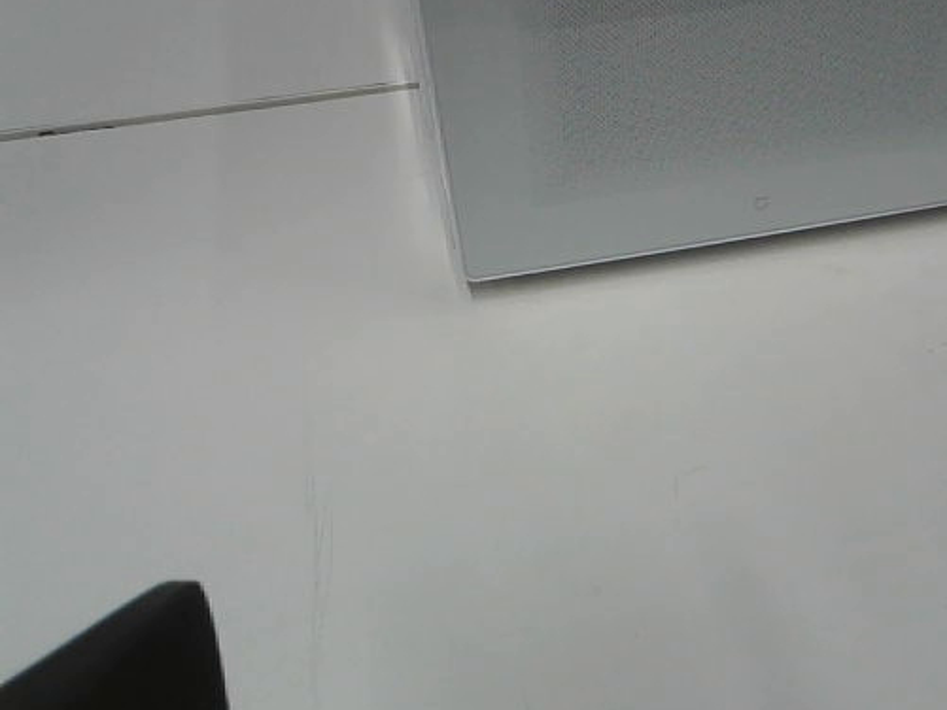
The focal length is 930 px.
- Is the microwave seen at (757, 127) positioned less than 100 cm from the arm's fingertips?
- Yes.
